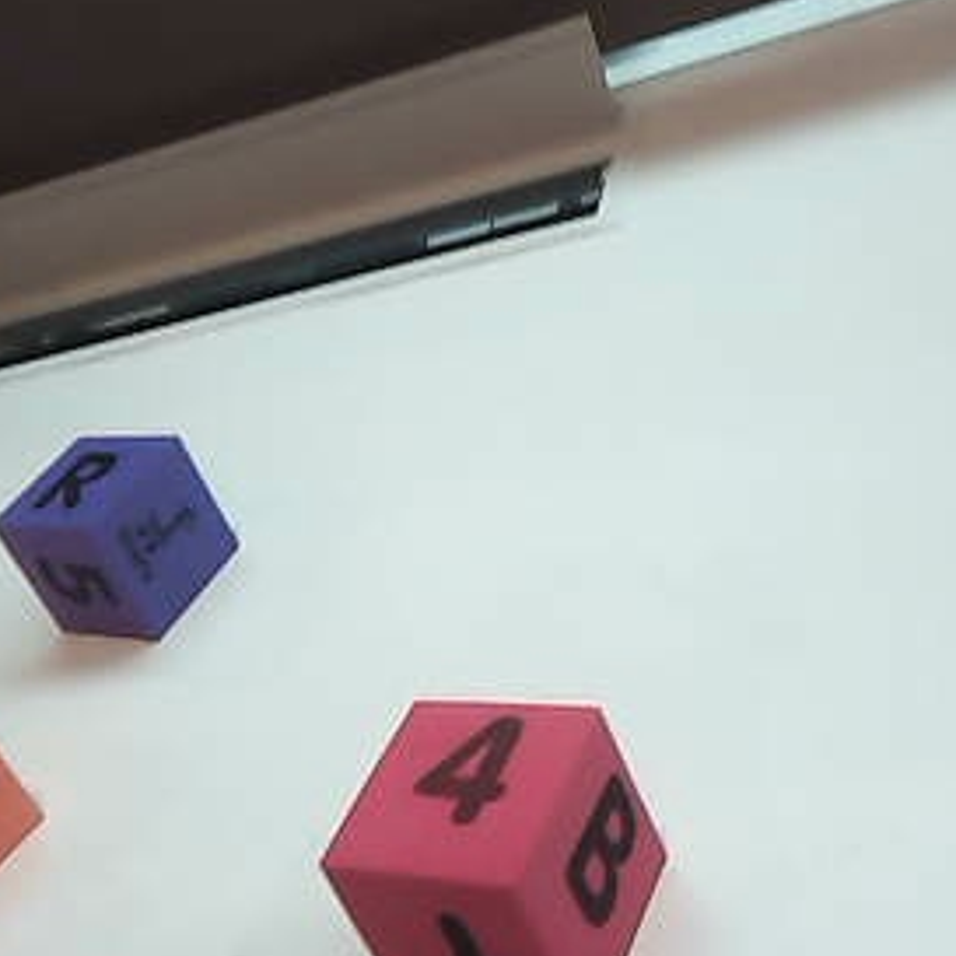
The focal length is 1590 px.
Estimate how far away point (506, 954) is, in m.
0.33
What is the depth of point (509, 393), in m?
0.58
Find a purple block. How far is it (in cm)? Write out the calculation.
Location: (113, 534)
Opposite edges: (47, 605), (193, 469)
Span in the image = √((193 − 47)² + (605 − 469)²) = 200 px
True span ≈ 6.9 cm
Distance from the camera = focal length × true span ÷ span in the image = 1590 × 6.9 ÷ 200 = 54.9 cm
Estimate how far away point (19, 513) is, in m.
0.54
